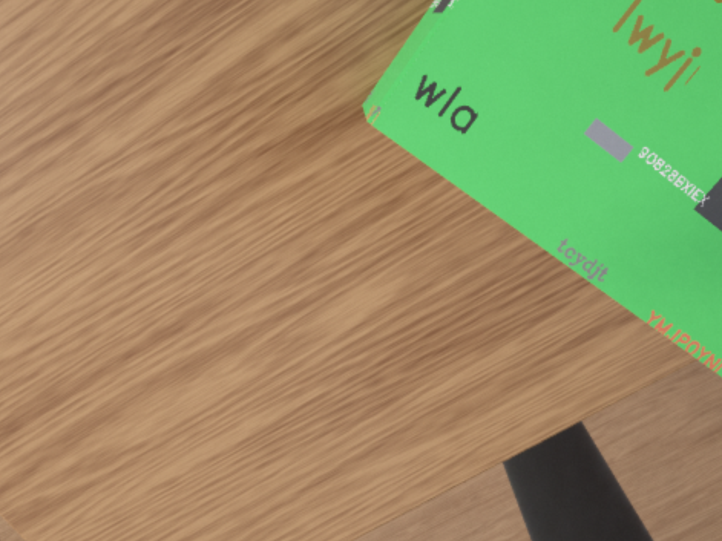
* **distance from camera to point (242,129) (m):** 0.197
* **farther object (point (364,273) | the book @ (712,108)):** point (364,273)
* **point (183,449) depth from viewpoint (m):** 0.230
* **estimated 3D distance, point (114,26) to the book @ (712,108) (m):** 0.147
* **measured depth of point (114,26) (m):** 0.187
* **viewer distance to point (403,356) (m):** 0.221
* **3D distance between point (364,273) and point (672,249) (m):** 0.083
